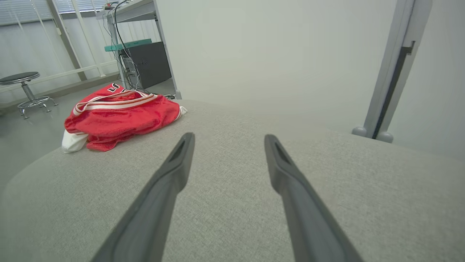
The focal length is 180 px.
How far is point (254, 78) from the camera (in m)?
0.73
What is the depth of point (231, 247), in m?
0.17
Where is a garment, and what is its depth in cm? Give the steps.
Position in the image: (119, 118)
Edges: (62, 137), (162, 95)
Apparent size = sqrt((162 - 62)^2 + (137 - 95)^2) = 108 px
Actual size: about 22.2 cm
Depth = focal length * actual size / apparent size = 180 * 22.2 / 108 = 37.0 cm
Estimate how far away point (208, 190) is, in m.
0.24
